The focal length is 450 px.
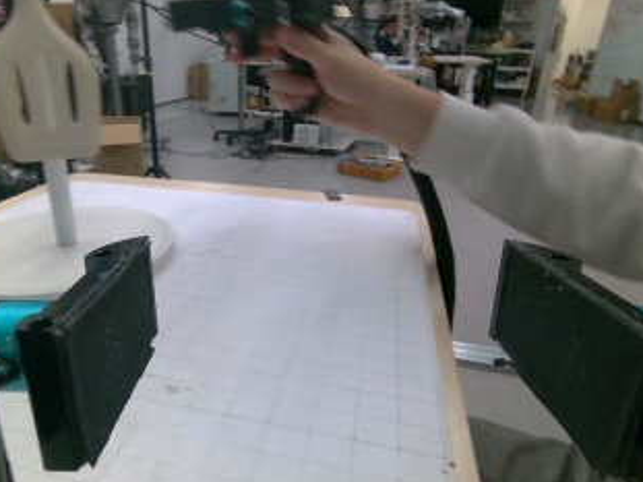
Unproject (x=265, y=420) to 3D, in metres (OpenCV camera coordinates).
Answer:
(-0.032, 0.102, 0.252)

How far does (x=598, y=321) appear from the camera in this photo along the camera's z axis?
0.246ft

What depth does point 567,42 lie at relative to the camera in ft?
18.007

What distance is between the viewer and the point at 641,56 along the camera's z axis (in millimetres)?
5041

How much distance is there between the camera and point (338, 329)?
1.118ft

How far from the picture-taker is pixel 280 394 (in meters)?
0.273

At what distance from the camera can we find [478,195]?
40.6 cm

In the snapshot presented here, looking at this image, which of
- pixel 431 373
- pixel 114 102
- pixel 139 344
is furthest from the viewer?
pixel 114 102

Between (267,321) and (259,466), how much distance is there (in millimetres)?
131

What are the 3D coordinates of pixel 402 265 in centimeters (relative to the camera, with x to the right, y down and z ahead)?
(7.7, 2.4, 44.7)

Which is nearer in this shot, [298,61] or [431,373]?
[431,373]

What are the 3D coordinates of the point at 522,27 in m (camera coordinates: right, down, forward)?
(2.366, -2.535, 5.555)

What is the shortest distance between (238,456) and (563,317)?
195 millimetres

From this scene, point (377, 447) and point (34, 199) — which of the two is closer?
point (377, 447)

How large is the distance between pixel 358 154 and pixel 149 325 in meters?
3.351

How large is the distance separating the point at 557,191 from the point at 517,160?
3.8cm

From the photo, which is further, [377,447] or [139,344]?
[377,447]

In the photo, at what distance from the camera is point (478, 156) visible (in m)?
0.390

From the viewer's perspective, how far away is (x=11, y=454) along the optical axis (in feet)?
0.705

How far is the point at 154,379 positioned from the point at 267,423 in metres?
0.080

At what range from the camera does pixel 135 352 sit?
85 millimetres

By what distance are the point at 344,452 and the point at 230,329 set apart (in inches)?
5.11

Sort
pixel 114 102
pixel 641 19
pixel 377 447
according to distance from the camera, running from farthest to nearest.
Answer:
pixel 641 19, pixel 114 102, pixel 377 447
